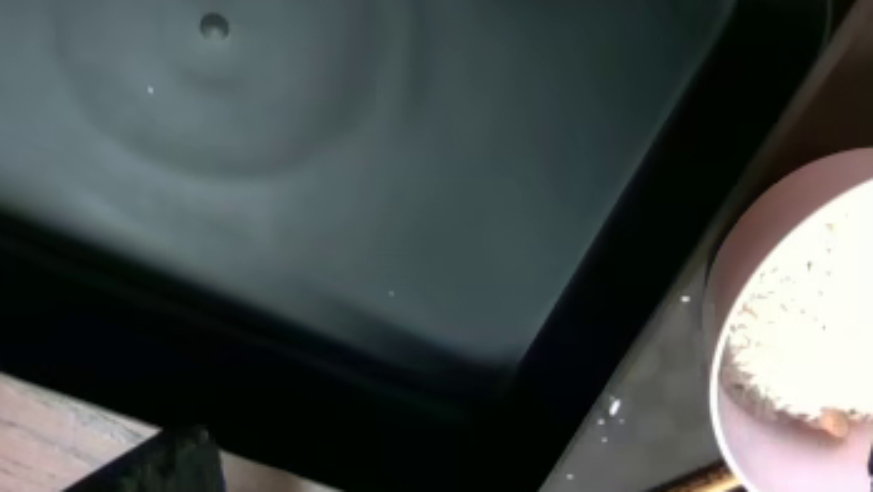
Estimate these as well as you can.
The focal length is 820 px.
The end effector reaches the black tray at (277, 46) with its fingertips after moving 72 mm left, 6 mm up and 145 mm forward.
